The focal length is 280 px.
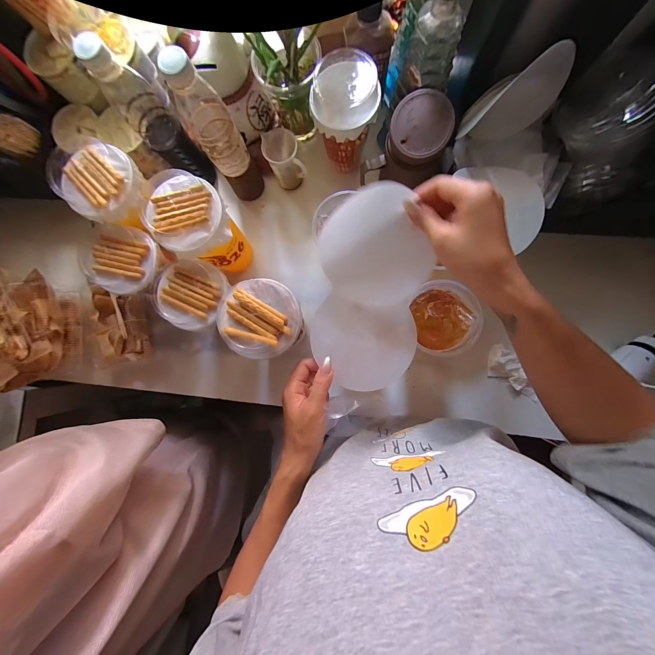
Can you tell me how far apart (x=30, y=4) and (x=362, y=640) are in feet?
2.296

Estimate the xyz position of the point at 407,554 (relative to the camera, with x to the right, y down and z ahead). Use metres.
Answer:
(0.050, 0.142, 0.173)

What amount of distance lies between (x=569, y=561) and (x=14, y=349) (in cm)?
62.0

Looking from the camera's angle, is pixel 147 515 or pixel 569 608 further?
pixel 147 515

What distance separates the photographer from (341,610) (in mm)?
157

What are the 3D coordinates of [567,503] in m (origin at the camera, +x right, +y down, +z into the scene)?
(0.157, 0.116, 0.181)

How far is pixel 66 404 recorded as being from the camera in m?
0.602

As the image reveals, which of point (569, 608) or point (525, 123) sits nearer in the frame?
point (569, 608)

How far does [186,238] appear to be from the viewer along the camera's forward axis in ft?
1.088

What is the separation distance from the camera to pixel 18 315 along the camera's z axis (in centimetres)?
39.6

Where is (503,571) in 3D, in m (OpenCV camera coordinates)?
(0.096, 0.133, 0.150)

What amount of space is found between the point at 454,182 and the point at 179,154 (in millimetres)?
408

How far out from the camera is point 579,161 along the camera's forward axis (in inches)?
13.65

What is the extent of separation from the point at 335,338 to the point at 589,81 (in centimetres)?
41.5

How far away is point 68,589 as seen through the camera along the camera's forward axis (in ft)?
0.825

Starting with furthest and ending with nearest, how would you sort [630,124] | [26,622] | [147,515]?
[147,515]
[630,124]
[26,622]

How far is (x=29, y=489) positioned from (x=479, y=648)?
377 mm

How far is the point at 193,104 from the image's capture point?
0.315 meters

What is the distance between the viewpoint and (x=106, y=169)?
341 millimetres

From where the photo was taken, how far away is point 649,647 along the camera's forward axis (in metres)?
0.118

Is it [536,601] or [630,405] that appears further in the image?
[630,405]

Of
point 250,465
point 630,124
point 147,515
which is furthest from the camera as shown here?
point 250,465

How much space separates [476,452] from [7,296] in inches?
24.42
